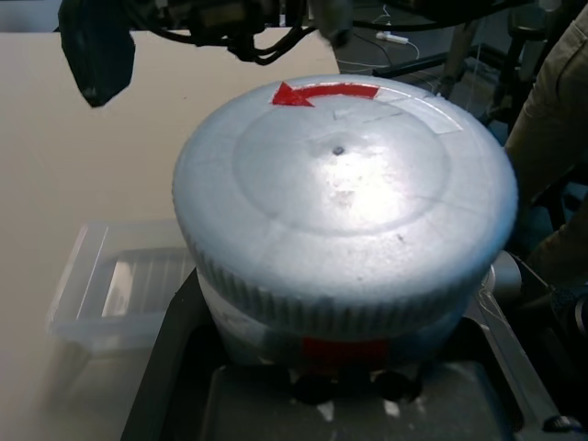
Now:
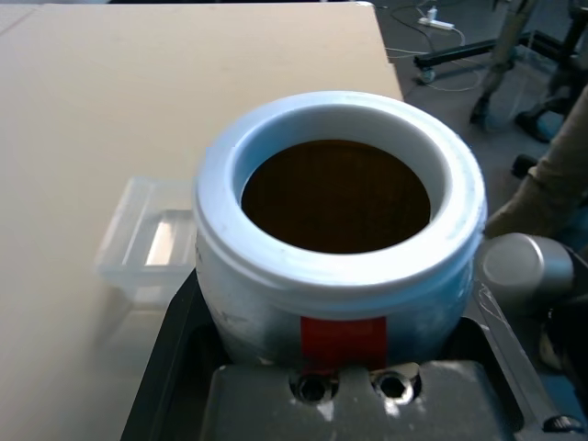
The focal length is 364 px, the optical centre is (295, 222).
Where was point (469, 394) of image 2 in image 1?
on the gripper
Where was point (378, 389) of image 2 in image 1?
on the gripper
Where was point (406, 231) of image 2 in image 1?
moved
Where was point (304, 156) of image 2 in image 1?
moved
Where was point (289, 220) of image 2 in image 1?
moved
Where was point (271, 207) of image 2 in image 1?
moved
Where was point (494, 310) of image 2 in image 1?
on the gripper
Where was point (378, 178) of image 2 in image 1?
moved
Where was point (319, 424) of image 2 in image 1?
on the gripper
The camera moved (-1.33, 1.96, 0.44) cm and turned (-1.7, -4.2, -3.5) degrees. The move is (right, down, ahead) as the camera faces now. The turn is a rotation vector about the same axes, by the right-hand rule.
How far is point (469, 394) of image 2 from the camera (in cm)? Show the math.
In image 1: it moves with the camera, so can't triangulate
Depth ≈ 6.1 cm
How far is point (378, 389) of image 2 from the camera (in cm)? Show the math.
In image 1: it moves with the camera, so can't triangulate
Depth ≈ 6.1 cm
